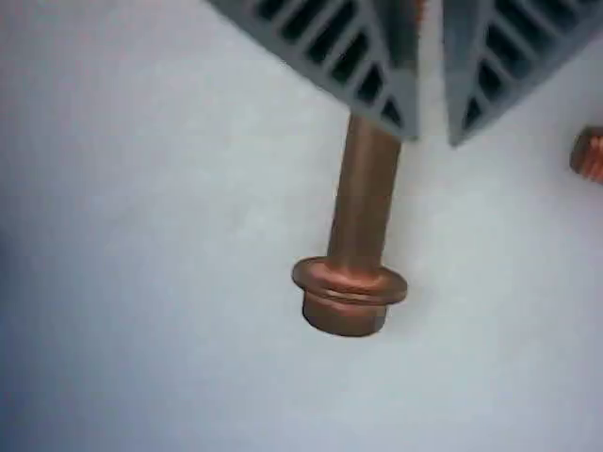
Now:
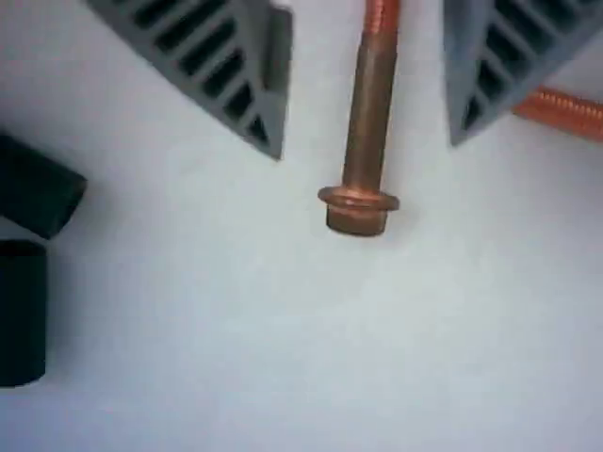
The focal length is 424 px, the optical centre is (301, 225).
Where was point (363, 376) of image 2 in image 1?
[364, 369]
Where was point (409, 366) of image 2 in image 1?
[428, 358]
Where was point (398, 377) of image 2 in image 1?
[412, 372]
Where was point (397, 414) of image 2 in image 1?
[410, 424]
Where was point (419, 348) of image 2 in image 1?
[442, 335]
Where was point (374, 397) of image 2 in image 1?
[379, 399]
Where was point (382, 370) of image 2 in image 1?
[390, 362]
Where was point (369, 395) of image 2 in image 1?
[373, 395]
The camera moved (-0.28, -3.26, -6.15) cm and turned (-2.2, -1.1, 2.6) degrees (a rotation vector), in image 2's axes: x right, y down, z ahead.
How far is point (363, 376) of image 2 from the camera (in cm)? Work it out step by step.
Same point in image 1: (364, 369)
Lens distortion: small
Corrected for the turn = (364, 369) rotated by (2.2, 1.1, -2.6) degrees = (378, 348)
Disparity in y = 348 − 376 = -28 px
Pixels from centre = 348 − 225 = 123 px
Depth = (focal length × move down − pixels from centre × move ahead) ÷ disparity = (424 × (-3.26) − 123 × (-6.15)) ÷ (-28) = (-1382.24 − (-756.45)) ÷ (-28) = -625.79 ÷ (-28) = 22.3 cm
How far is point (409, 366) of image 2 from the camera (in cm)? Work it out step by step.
Same point in image 1: (428, 358)
Lens distortion: small
Corrected for the turn = (428, 358) rotated by (2.2, 1.1, -2.6) degrees = (441, 335)
Disparity in x = 441 − 409 = 32 px
Pixels from centre = 441 − 301 = 140 px
Depth = (focal length × move right − pixels from centre × move ahead) ÷ disparity = (424 × (-0.28) − 140 × (-6.15)) ÷ 32 = (-118.72 − (-861)) ÷ 32 = 742.28 ÷ 32 = 23.2 cm
